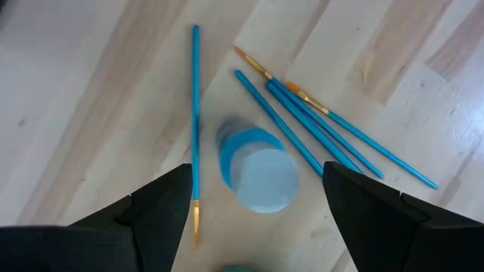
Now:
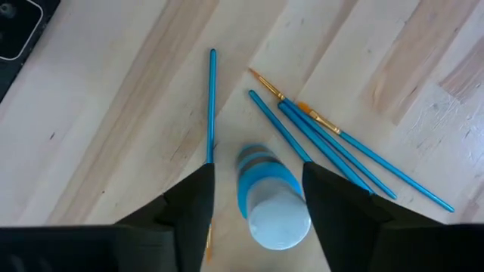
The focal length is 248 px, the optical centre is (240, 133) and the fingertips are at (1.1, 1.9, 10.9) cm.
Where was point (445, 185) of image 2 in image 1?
[430, 163]
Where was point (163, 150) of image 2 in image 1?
[146, 135]
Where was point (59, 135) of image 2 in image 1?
[30, 122]
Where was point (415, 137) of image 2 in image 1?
[402, 116]
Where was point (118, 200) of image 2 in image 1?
[99, 187]
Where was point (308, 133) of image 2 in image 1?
[296, 113]
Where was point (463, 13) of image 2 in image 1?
out of view
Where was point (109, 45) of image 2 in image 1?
[80, 24]
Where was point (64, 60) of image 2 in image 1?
[30, 41]
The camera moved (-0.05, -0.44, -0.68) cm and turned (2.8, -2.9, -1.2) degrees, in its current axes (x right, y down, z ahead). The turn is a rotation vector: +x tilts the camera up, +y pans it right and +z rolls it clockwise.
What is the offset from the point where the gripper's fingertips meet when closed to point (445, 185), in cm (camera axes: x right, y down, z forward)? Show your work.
Match in image 1: (430, 163)
Lens distortion: small
Without the rotation = (430, 163) rotated by (-2.8, 2.9, 1.2) degrees = (452, 181)
Shift in x = 452 - 445 = 7 px, too small to triangulate
Depth by eye ≈ 21.4 cm
Right of the camera ≈ 18.0 cm
Down from the camera ≈ 4.5 cm
Offset = (right, down, depth) - fingertips = (18.0, 4.5, 21.4) - (1.1, 1.9, 10.9) = (16.9, 2.6, 10.5) cm
If I closed now, would that point be between the fingertips? no
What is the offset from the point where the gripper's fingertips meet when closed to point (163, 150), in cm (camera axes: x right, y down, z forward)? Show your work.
Match in image 1: (146, 135)
Lens distortion: small
Without the rotation = (146, 135) rotated by (-2.8, 2.9, 1.2) degrees = (160, 145)
Shift in y = 145 - 150 = -5 px, too small to triangulate
Depth by eye ≈ 19.3 cm
Right of the camera = (x - centre x) * depth / focal length = (163 - 240) * 19.3 / 248 = -6.0 cm
Down from the camera = (y - centre y) * depth / focal length = (150 - 133) * 19.3 / 248 = 1.3 cm
Offset = (right, down, depth) - fingertips = (-6.0, 1.3, 19.3) - (1.1, 1.9, 10.9) = (-7.1, -0.6, 8.4) cm
If I closed now, would that point be between the fingertips? no
